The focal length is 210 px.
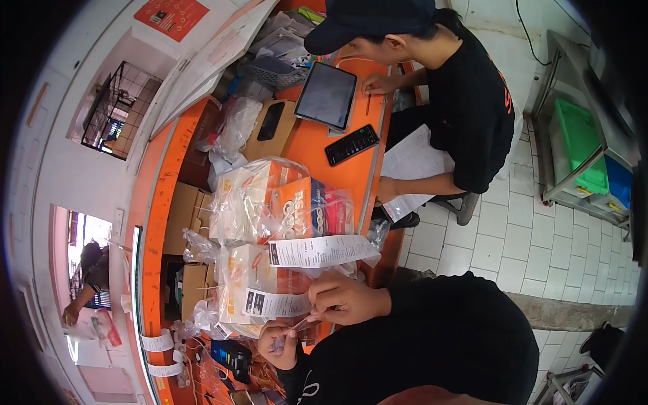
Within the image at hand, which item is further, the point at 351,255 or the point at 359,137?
the point at 359,137

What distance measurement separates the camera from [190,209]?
2.004ft

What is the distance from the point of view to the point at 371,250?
0.456 m

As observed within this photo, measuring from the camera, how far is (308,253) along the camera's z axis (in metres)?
0.370

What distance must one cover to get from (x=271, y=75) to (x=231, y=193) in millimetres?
602

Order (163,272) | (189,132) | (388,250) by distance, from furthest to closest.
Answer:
(388,250), (163,272), (189,132)

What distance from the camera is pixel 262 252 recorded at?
44.9 cm

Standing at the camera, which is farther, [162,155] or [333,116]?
[333,116]

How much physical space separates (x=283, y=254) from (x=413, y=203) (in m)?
0.447

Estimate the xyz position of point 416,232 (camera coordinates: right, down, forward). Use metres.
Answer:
(0.557, 0.177, 1.158)

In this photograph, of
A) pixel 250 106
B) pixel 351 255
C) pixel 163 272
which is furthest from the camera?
pixel 250 106

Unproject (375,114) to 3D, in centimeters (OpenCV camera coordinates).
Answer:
(15.7, -27.2, 58.3)

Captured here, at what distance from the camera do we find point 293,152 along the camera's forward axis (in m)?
0.732

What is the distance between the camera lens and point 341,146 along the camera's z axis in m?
0.607

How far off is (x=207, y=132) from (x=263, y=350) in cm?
96.2

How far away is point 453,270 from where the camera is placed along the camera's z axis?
0.977 meters

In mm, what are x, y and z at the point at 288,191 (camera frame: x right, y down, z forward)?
(-77, -24, 442)

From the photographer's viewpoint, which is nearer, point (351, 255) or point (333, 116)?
point (351, 255)

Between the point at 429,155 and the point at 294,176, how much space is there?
0.413m

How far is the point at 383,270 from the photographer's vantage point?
1.071m

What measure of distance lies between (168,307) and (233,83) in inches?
38.70

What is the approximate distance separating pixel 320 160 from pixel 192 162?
62.8 centimetres

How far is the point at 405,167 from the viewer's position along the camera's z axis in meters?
0.630
